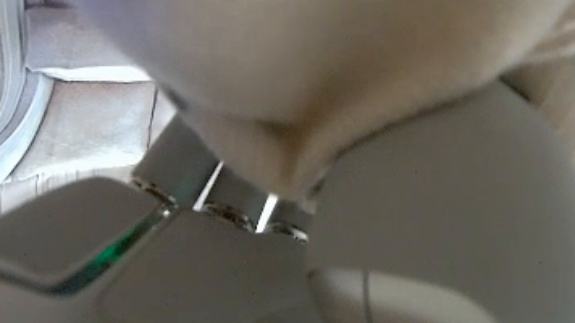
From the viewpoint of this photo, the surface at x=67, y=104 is 53.3 centimeters away.
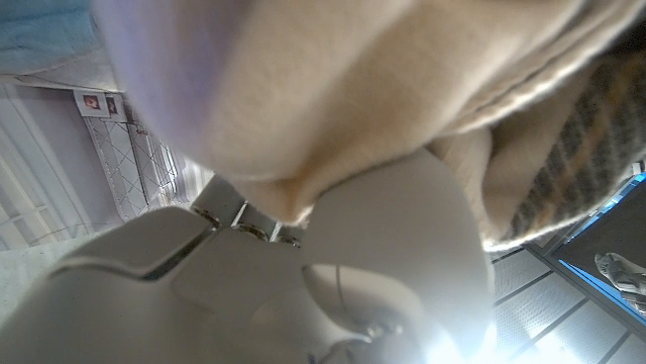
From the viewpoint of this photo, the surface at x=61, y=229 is 55.4 centimeters away.
